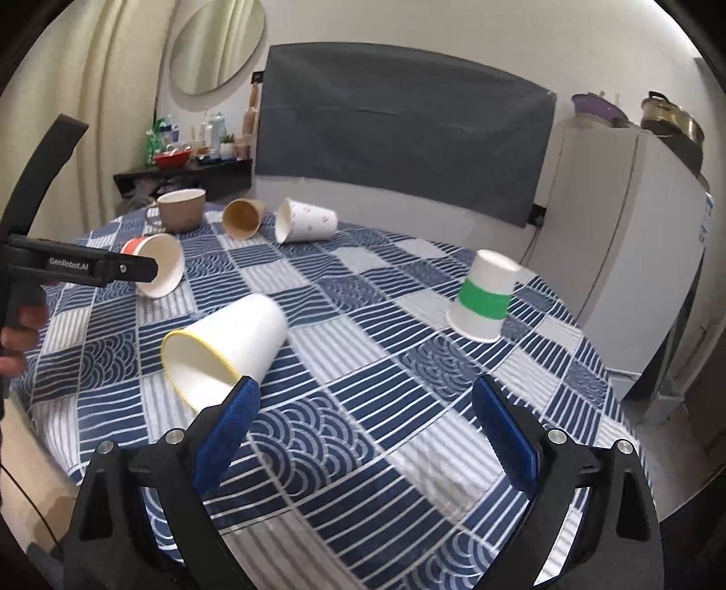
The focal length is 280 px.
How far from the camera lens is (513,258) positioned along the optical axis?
1038 millimetres

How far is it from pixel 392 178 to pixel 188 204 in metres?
0.766

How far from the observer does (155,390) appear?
0.174 meters

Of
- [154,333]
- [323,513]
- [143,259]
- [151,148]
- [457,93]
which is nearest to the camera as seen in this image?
[323,513]

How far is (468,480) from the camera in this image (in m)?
0.159

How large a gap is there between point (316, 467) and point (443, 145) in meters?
1.039

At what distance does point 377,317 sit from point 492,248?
3.012 ft

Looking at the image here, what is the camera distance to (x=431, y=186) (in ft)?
3.157

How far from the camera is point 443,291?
39.3 cm

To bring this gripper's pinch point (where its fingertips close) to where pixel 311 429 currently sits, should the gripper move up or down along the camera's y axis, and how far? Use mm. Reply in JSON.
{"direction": "down", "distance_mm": 55}

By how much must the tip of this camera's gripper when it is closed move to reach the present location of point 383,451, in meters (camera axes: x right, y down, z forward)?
(0.014, 0.069, 0.047)

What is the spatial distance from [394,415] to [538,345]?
9.29 inches

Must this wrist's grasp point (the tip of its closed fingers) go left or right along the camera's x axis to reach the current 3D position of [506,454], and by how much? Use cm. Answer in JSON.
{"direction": "right", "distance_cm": 4.8}

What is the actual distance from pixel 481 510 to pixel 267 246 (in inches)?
17.40

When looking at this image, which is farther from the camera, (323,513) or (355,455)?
(355,455)

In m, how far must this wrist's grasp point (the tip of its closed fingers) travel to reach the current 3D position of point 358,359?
0.126

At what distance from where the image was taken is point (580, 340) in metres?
0.326

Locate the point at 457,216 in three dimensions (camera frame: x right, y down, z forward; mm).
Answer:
(371, -333, 1002)

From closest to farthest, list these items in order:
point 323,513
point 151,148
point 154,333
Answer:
point 323,513
point 154,333
point 151,148

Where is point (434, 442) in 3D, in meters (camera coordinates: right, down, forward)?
(0.054, 0.106, 0.187)

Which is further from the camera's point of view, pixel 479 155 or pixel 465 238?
pixel 465 238

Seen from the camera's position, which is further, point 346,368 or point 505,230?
point 505,230

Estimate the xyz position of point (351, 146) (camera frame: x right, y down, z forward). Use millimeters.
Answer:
(-37, -585, 938)

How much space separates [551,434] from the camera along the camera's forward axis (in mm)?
65

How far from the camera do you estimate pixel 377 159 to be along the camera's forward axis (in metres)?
0.945

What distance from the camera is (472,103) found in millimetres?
769

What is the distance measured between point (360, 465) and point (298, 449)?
0.043 meters
